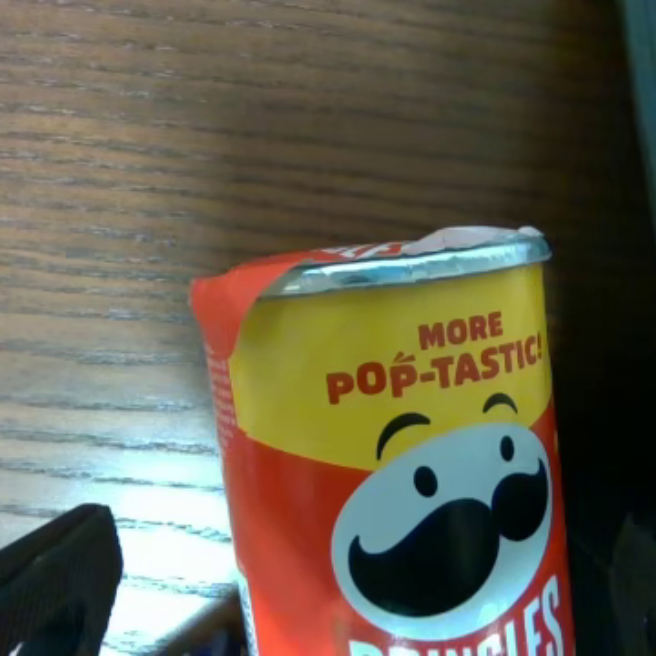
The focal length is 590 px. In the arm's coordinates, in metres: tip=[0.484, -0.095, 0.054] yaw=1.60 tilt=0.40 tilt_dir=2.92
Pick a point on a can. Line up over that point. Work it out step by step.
Can: at (394, 458)
Spot straight below the gripper: (355, 538)
Error right in the image ≈ 0.005 m
Error up in the image ≈ 0.015 m
Image right, in the arm's axes = (cos(yaw), sin(yaw)) = (cos(1.60), sin(1.60)) = (-0.029, 1.000)
Image up, in the arm's axes = (-sin(yaw), cos(yaw)) = (-1.000, -0.029)
Move = error right × image right + error up × image up = 0.005 × (-0.029, 1.000) + 0.015 × (-1.000, -0.029) = (-0.015, 0.005) m
New position = tip + move = (0.484, -0.095) + (-0.015, 0.005) = (0.469, -0.090) m
Distance to move = √((-0.015)² + 0.005²) = 0.016 m
Lined up before the move (within 0.02 m)? 0.016 < 0.02, so yes
